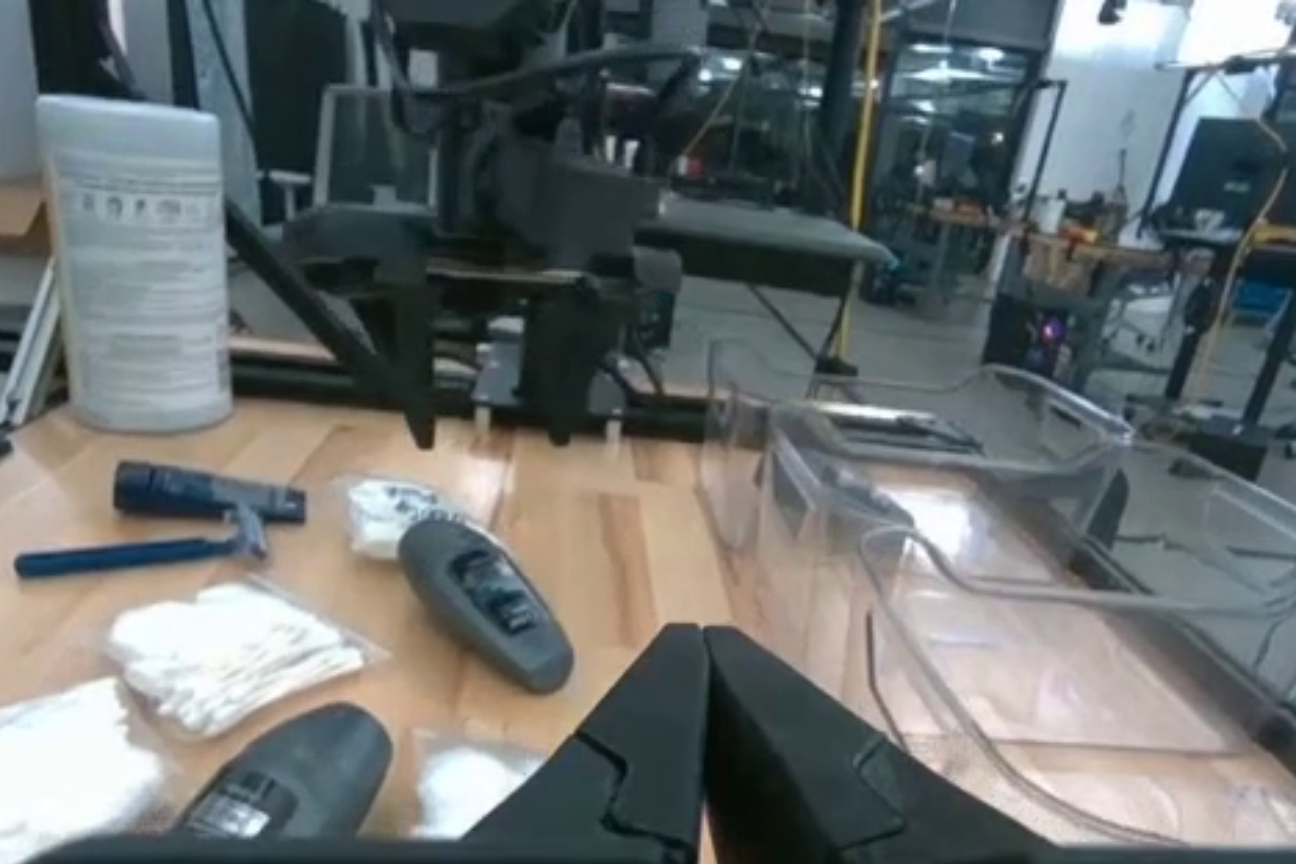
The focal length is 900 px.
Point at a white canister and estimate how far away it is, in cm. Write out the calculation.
Location: (134, 175)
Opposite edges: (127, 104), (146, 430)
Size in the image = sqrt((146 - 127)^2 + (430 - 104)^2) = 327 px
Actual size: about 20.9 cm
Distance = focal length * actual size / size in the image = 900 * 20.9 / 327 = 57.5 cm
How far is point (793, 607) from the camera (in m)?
0.454
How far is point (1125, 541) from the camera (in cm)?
57.2
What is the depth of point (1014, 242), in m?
5.193
